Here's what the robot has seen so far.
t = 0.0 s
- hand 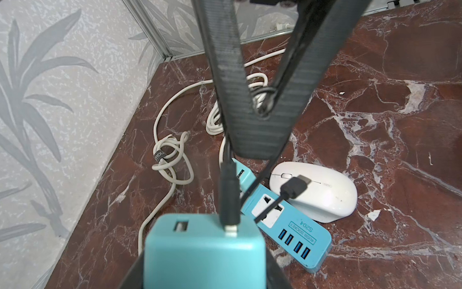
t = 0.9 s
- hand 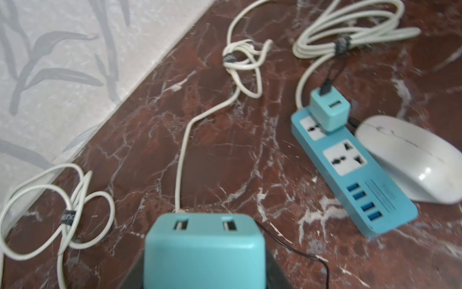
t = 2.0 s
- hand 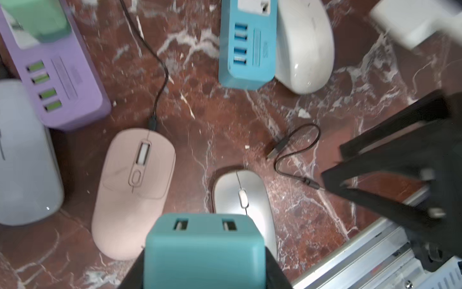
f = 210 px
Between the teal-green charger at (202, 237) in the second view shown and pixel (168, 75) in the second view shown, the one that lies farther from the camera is pixel (168, 75) in the second view shown.
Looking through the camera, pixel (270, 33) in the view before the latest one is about 444mm away.
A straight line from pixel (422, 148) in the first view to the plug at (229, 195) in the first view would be 354mm long.
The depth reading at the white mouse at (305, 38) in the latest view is 221mm.
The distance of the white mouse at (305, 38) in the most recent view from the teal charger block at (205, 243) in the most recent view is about 215mm.
